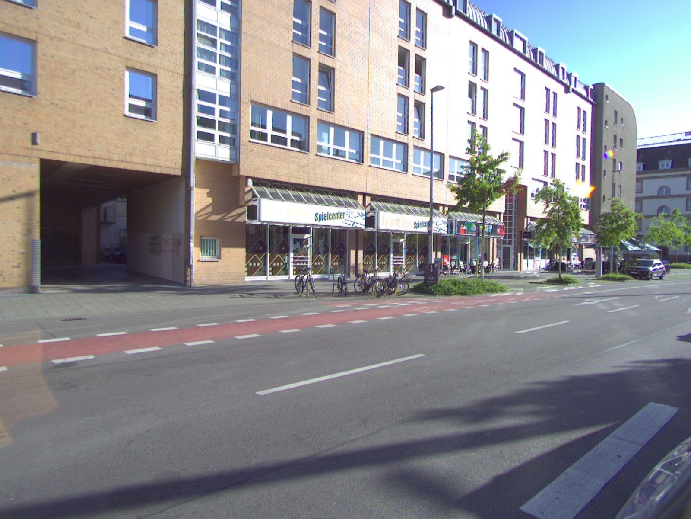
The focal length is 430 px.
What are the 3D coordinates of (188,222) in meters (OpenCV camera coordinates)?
(-6.40, -1.43, 17.08)

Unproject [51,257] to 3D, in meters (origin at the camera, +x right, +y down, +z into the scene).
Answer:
(-17.82, -0.11, 25.11)

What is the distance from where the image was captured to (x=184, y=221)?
17162 millimetres

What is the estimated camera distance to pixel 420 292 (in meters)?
18.2

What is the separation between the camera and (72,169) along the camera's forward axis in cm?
1630

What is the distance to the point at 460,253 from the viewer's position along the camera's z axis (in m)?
32.2

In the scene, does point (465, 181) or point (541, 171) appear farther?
point (541, 171)

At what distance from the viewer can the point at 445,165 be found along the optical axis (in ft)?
95.6

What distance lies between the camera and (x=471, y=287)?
19291 millimetres

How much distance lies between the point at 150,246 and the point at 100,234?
735 inches

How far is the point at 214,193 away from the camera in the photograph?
18540 millimetres

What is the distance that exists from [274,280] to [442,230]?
1263 centimetres

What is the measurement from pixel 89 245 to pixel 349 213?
63.7 feet

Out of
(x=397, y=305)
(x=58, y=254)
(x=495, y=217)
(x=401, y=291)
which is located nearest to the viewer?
(x=397, y=305)

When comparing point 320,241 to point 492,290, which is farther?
point 320,241

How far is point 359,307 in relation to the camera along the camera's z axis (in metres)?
12.8

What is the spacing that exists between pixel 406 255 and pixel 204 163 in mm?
14513

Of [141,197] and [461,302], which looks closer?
[461,302]

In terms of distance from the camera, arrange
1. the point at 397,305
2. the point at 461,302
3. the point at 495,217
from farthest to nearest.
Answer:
the point at 495,217, the point at 461,302, the point at 397,305

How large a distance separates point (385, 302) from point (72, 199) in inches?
932

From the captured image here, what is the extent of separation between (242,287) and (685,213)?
80.6 m

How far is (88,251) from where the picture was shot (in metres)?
29.2

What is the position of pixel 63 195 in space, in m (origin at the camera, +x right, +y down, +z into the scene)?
(-17.04, -3.74, 25.02)
